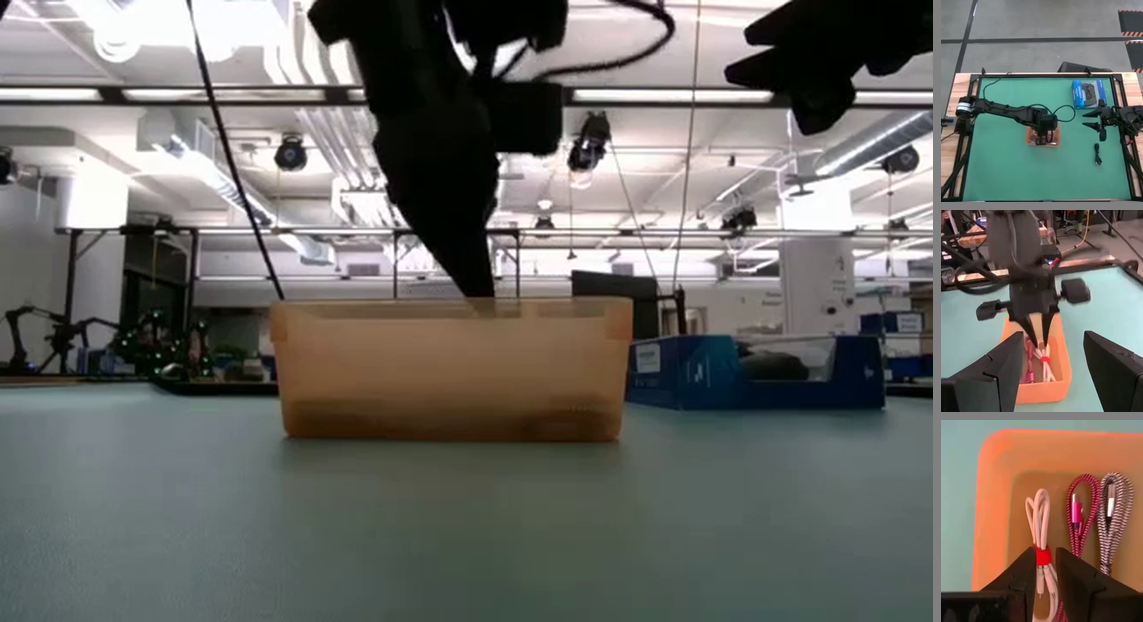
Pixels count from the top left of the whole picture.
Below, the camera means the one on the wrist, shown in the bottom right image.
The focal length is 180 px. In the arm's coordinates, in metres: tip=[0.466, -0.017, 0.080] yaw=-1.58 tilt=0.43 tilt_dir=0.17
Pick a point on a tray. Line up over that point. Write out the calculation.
Tray: pixel (994, 504)
Spot straight below the gripper: (1046, 548)
Offset right in the image: about -0.051 m
Offset up in the image: about 0.043 m
Image right, in the arm's axes = (cos(yaw), sin(yaw)) = (cos(-1.58), sin(-1.58)) = (-0.009, -1.000)
Image up, in the arm's axes = (-sin(yaw), cos(yaw)) = (1.000, -0.009)
Move = offset right * image right + offset up * image up = -0.051 * (-0.009, -1.000) + 0.043 * (1.000, -0.009) = (0.043, 0.051) m
Target = tip + move = (0.466, -0.017) + (0.043, 0.051) = (0.509, 0.034) m
Distance to move = sqrt(0.043^2 + 0.051^2) = 0.067 m
Lined up before the move (within 0.02 m)? 0.067 >= 0.02, so no
